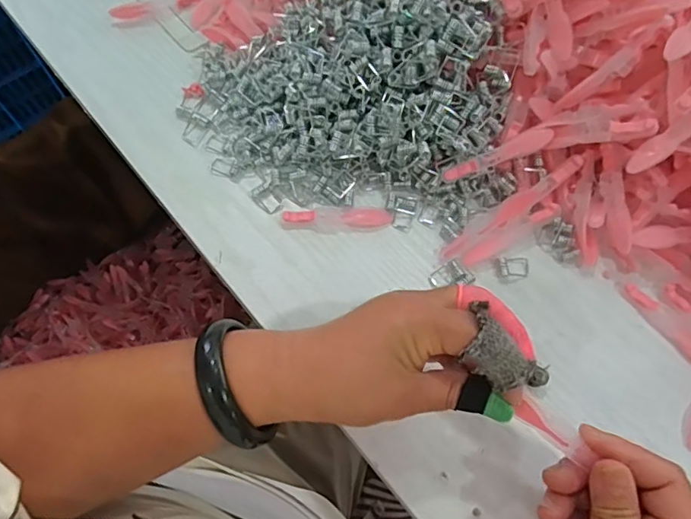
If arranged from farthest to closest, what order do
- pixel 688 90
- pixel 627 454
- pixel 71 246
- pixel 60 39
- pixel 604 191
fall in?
pixel 71 246 → pixel 60 39 → pixel 604 191 → pixel 688 90 → pixel 627 454

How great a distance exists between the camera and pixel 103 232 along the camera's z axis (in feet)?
3.42

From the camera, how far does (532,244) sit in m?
0.37

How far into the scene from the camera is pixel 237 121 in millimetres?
393

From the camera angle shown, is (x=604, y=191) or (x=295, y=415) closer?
(x=295, y=415)

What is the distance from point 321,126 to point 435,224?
0.11m

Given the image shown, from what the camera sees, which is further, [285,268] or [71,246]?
[71,246]

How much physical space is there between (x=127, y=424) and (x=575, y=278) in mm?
300

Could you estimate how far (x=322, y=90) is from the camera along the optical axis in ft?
1.20

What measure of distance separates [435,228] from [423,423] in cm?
13.6

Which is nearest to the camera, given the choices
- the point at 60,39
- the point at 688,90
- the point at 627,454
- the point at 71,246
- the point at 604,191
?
the point at 627,454

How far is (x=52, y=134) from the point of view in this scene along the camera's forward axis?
2.658 ft

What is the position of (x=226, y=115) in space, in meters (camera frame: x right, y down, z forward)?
(-0.094, -0.113, 0.397)

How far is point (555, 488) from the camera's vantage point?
0.848 feet

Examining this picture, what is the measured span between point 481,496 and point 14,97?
1240 mm

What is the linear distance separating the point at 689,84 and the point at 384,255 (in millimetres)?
218

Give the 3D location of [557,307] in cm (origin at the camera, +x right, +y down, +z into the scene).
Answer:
(14.5, 3.3, 35.1)

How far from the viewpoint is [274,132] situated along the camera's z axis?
15.01 inches

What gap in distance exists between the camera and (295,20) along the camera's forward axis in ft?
1.30

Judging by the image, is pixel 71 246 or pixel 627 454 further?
pixel 71 246

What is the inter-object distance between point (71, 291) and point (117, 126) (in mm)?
778

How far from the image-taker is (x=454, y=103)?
367mm

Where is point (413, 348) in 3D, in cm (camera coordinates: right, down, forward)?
(3.2, 4.2, 24.4)
